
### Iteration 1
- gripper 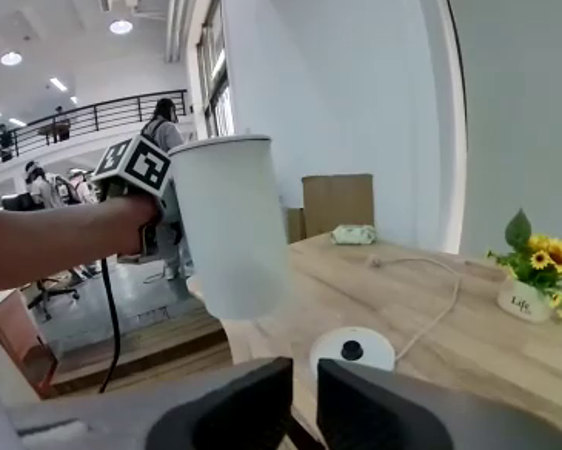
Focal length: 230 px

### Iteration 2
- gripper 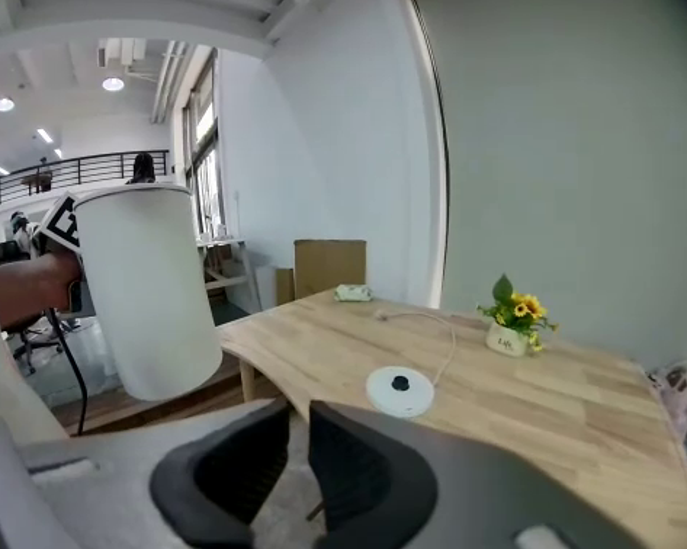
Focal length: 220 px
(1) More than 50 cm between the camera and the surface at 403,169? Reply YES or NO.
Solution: YES
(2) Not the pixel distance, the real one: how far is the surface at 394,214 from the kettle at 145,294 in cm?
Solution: ~106.5 cm
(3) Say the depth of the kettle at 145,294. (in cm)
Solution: Close to 15.2 cm.
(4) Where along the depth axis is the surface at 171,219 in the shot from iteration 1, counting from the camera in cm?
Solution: Close to 30.2 cm.
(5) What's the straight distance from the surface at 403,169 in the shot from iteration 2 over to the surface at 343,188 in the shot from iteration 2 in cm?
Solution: That's roughly 37.1 cm.
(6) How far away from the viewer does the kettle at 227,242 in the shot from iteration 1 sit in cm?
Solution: Roughly 26.2 cm.
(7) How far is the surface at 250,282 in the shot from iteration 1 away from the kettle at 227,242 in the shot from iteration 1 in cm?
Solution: Straight line: 5.7 cm.
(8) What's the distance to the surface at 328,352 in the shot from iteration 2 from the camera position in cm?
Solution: Its depth is about 59.9 cm.
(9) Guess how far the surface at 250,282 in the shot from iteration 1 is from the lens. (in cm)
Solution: Estimated at 27.6 cm.
